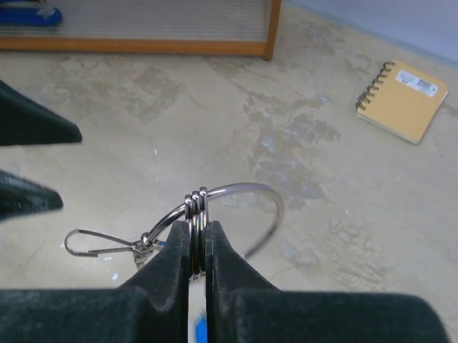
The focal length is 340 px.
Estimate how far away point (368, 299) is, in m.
0.03
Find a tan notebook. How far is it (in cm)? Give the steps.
Pixel: (402, 98)
Endpoints: (371, 84), (433, 115)
Apparent span = sqrt((433 - 371)^2 + (115 - 84)^2) = 69 px
Physical span ≈ 8.3 cm
Depth = focal length * physical span / apparent span = 340 * 8.3 / 69 = 40.9 cm
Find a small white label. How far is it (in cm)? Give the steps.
Pixel: (405, 76)
Endpoints: (397, 74), (435, 92)
Apparent span = sqrt((435 - 397)^2 + (92 - 74)^2) = 42 px
Physical span ≈ 5.2 cm
Depth = focal length * physical span / apparent span = 340 * 5.2 / 42 = 42.1 cm
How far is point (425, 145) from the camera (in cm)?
40.8
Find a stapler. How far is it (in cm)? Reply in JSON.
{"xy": [10, 1], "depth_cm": 50.5}
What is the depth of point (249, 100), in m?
0.45
